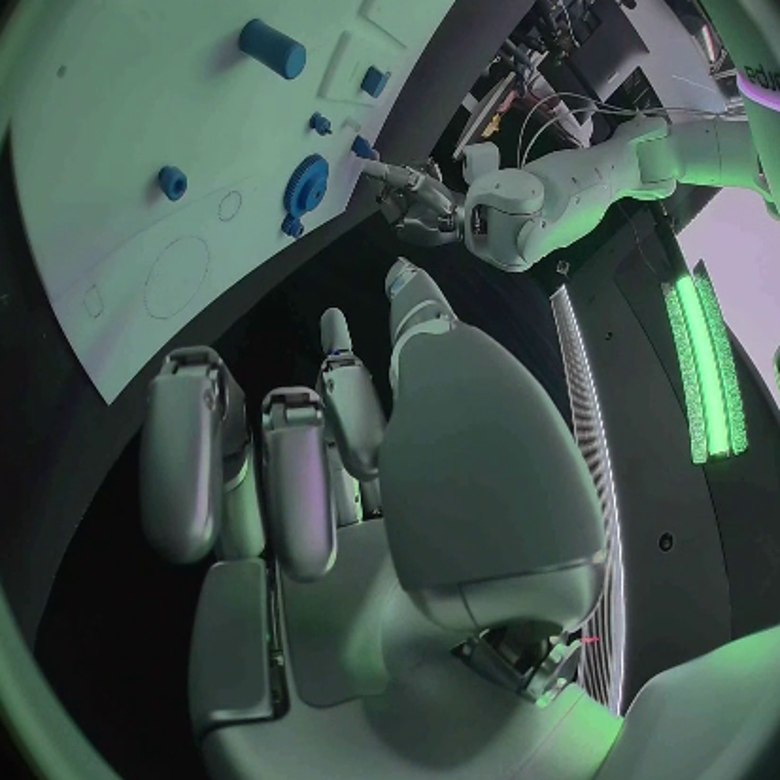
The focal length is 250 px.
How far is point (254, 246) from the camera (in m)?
0.229
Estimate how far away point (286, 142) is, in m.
0.173
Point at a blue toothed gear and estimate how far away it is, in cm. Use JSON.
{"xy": [306, 187], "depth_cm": 22.7}
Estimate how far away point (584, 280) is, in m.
2.155
